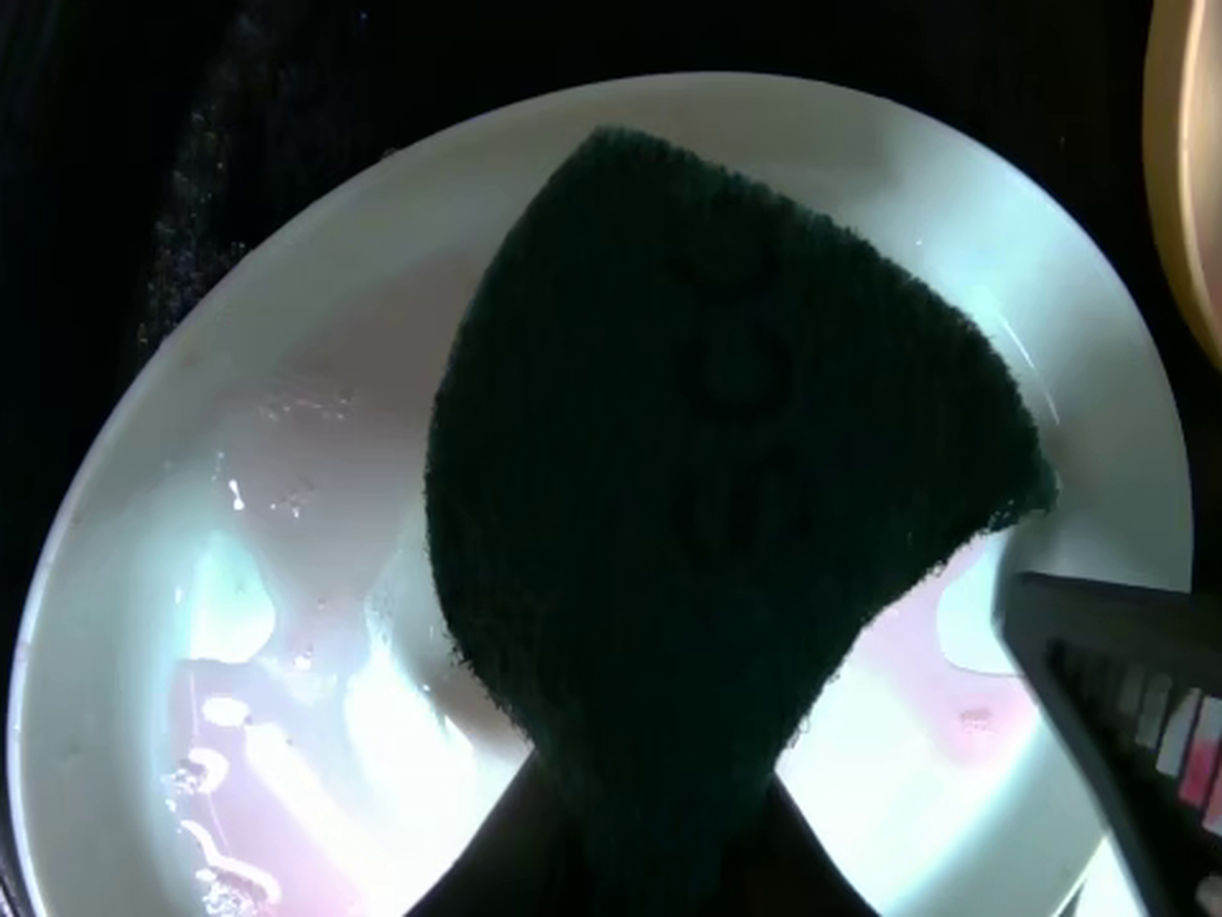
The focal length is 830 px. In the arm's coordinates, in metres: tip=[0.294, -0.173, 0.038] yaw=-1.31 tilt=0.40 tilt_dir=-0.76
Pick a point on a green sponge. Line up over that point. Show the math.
Green sponge: at (731, 431)
Going straight down, the gripper lands at: (551, 607)
Error right in the picture ≈ 0.001 m
Error up in the picture ≈ 0.042 m
Picture right, in the arm's axes = (cos(yaw), sin(yaw)) = (cos(-1.31), sin(-1.31)) = (0.258, -0.966)
Picture up, in the arm's axes = (-sin(yaw), cos(yaw)) = (0.966, 0.258)
Move = error right × picture right + error up × picture up = 0.001 × (0.258, -0.966) + 0.042 × (0.966, 0.258) = (0.041, 0.010) m
Target = tip + move = (0.294, -0.173) + (0.041, 0.010) = (0.335, -0.163) m
Distance to move = √(0.041² + 0.010²) = 0.042 m
Already lined up (within 0.02 m)? 0.042 ≥ 0.02, so no
